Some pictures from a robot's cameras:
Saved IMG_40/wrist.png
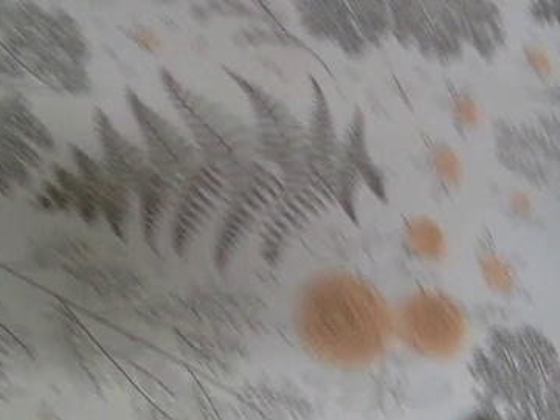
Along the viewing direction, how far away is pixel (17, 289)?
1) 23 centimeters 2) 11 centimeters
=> 1)
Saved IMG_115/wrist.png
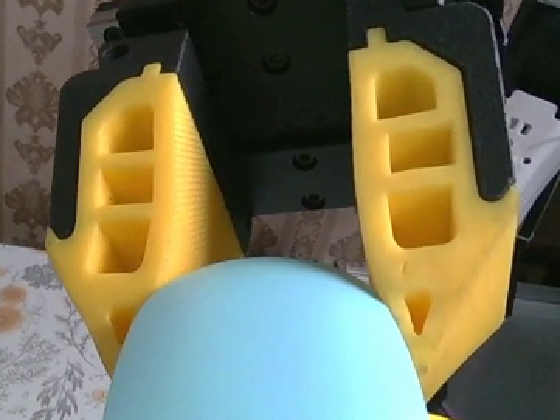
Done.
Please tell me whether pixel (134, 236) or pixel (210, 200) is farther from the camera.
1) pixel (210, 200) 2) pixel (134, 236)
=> 1)
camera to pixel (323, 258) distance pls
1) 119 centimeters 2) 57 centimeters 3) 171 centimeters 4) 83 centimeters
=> 4)
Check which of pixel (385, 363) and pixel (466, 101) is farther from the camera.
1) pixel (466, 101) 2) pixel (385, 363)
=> 1)
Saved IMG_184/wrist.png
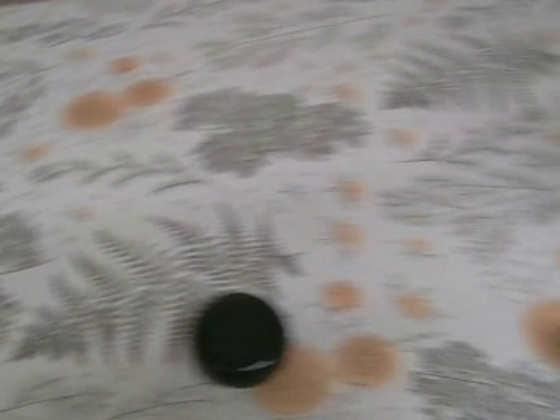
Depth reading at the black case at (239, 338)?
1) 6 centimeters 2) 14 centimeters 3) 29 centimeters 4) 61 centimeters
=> 3)
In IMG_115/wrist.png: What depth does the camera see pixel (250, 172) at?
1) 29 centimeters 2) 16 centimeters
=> 2)
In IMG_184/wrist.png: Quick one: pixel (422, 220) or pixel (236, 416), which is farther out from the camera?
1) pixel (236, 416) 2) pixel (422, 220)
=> 2)
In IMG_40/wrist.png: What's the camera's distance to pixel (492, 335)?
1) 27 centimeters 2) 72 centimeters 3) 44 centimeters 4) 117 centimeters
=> 1)
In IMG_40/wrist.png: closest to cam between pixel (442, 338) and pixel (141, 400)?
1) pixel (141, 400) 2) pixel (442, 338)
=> 1)
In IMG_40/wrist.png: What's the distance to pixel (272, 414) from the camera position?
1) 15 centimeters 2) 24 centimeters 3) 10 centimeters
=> 2)
